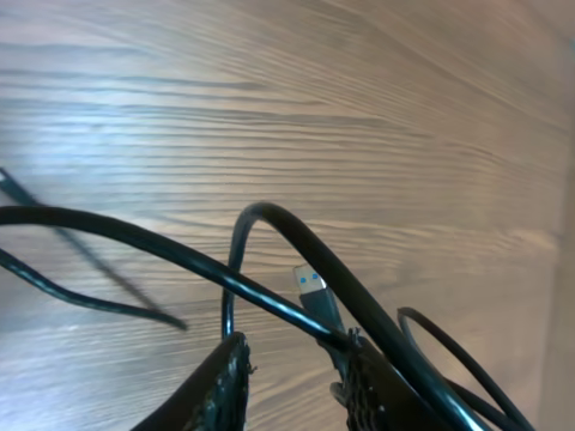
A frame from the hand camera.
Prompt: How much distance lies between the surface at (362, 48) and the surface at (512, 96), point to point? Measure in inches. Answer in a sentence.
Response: Between the surface at (362, 48) and the surface at (512, 96), the distance is 13.9 inches.

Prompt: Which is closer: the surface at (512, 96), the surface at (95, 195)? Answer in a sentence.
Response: Of the surface at (512, 96) and the surface at (95, 195), the shallower in depth is the surface at (95, 195).

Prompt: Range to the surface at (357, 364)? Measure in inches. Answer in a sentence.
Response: The surface at (357, 364) is at a depth of 3.2 inches.

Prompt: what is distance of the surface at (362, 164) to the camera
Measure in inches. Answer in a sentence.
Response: The surface at (362, 164) sits 17.0 inches from the camera.

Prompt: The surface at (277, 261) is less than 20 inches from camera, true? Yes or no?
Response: Yes.

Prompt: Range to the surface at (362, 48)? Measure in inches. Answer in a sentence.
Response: The estimated depth of the surface at (362, 48) from the camera is 16.3 inches.

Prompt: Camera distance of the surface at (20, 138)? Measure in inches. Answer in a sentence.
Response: Seen from the camera, the surface at (20, 138) lies at a depth of 9.9 inches.

